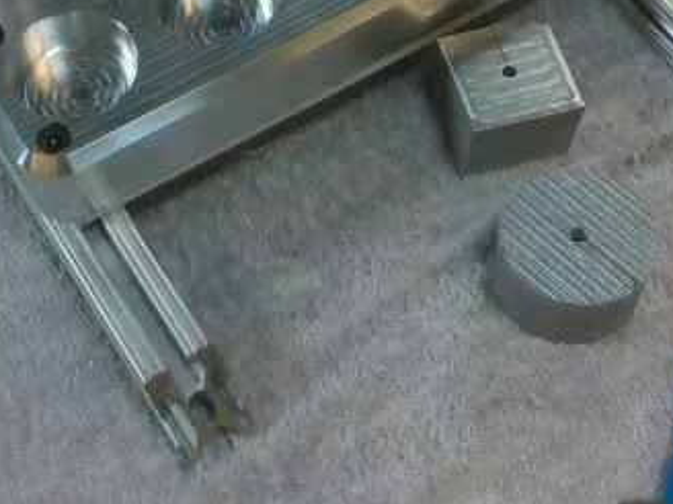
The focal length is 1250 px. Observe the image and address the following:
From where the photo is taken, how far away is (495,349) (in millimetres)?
401

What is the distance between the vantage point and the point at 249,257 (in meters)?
0.416

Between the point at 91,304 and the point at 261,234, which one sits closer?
the point at 91,304

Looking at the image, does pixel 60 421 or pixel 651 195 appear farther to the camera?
pixel 651 195

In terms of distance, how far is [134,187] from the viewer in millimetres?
393

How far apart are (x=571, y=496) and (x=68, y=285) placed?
0.173m

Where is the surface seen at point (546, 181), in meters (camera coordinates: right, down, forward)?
(0.067, -0.023, 0.398)

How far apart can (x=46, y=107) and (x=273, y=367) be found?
0.354 ft

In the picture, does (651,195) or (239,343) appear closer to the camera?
(239,343)

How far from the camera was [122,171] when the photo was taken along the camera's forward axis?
0.384 meters

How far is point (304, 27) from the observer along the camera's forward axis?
39.0cm

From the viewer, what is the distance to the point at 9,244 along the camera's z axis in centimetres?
41.7

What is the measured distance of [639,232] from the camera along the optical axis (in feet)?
1.277

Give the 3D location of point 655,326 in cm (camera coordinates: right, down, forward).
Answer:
(10.2, 2.4, 40.5)

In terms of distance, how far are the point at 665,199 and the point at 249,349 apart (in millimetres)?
150

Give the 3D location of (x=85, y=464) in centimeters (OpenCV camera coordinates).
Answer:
(-7.7, 6.5, 38.3)

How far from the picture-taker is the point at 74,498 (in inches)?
14.89

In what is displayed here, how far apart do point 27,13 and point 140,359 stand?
11.6 centimetres

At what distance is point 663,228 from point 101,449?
0.198m

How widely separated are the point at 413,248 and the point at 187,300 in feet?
0.252

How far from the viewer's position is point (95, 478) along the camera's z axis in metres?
0.381
